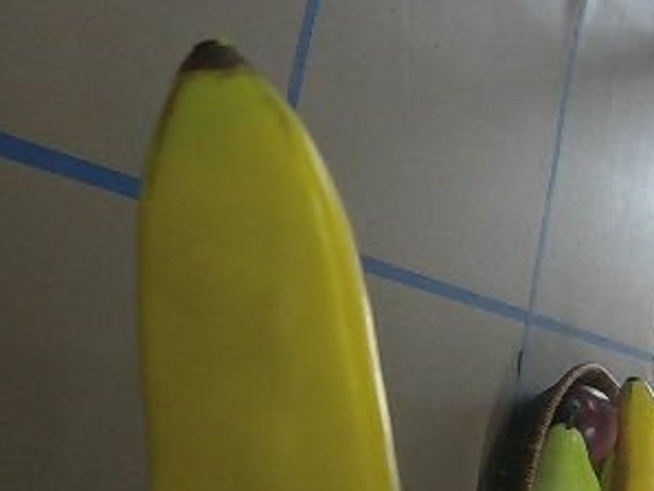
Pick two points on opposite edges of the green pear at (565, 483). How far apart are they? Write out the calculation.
Actual size ~ 5.2 cm
Endpoints: (534, 483), (598, 483)
Size in the image = 598 - 534 = 64 px
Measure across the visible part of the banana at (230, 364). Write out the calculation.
Actual size ~ 3.2 cm
Endpoints: (144, 369), (376, 356)
Size in the image = sqrt((376 - 144)**2 + (369 - 356)**2) = 232 px
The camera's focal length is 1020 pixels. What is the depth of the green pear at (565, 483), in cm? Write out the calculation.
Distance = focal length * actual size / size in the image = 1020 * 5.2 / 64 = 82.9 cm
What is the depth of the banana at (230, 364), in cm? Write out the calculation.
Distance = focal length * actual size / size in the image = 1020 * 3.2 / 232 = 14.1 cm
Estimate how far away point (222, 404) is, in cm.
13.5
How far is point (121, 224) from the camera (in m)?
0.489
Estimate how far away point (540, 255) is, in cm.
89.9
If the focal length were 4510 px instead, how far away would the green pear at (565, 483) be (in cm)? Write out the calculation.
Distance = focal length * actual size / size in the image = 4510 * 5.2 / 64 = 366.4 cm
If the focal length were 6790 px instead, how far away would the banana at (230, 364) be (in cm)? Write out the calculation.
Distance = focal length * actual size / size in the image = 6790 * 3.2 / 232 = 93.7 cm
